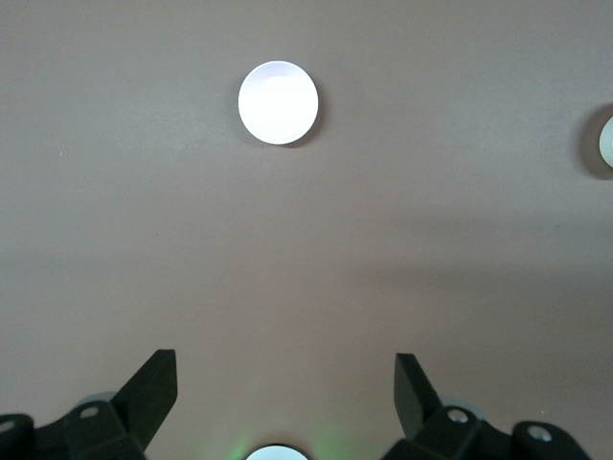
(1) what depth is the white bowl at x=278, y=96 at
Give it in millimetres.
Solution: about 579 millimetres
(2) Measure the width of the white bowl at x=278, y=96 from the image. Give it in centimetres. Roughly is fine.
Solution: about 12 centimetres
